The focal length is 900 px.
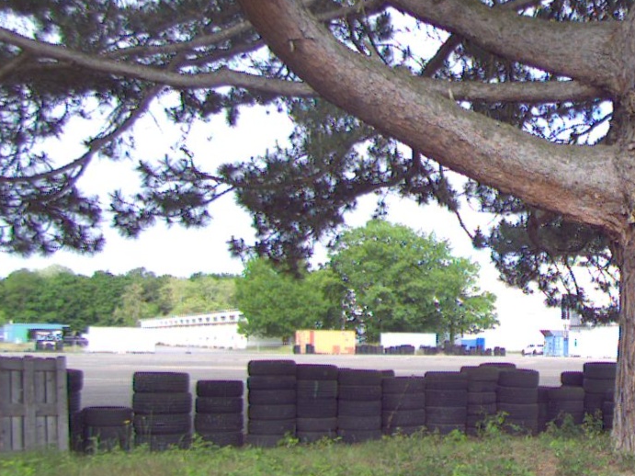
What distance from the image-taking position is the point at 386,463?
8460 millimetres

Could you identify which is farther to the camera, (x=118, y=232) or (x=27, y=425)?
(x=118, y=232)

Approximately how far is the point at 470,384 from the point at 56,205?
5.92m

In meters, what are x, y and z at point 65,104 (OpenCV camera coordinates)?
(-3.10, -1.60, 12.91)

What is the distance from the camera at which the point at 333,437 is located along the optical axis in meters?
10.4

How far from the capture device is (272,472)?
7.86m

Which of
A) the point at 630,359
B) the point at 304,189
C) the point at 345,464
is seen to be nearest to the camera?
the point at 630,359

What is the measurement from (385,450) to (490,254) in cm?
707

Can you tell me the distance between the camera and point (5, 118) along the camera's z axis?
9.57 metres

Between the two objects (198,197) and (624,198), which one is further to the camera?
(198,197)

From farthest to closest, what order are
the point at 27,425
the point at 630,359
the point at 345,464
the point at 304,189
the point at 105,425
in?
the point at 304,189, the point at 105,425, the point at 27,425, the point at 345,464, the point at 630,359

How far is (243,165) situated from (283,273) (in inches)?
73.1

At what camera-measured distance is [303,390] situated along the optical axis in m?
12.4

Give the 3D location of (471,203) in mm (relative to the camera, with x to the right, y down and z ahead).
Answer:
(1977, -437, 11606)

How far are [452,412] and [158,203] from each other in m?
4.86

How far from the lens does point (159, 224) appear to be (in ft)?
35.1

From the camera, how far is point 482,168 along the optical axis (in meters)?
7.46

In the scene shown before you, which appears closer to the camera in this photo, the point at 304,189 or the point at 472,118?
the point at 472,118

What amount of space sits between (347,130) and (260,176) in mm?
2561

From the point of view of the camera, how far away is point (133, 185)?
11.2 m

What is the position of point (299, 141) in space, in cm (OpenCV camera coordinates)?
(-18, -111, 1158)

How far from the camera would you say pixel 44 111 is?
11.3 meters

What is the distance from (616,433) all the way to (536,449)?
3.60 feet
